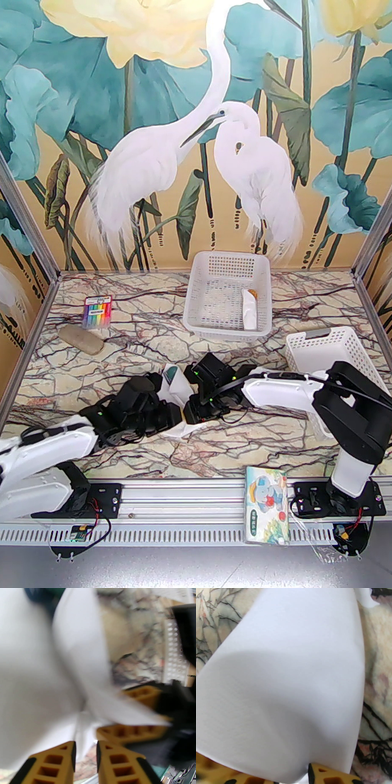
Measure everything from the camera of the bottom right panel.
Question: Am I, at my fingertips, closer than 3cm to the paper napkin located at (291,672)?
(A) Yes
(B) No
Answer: B

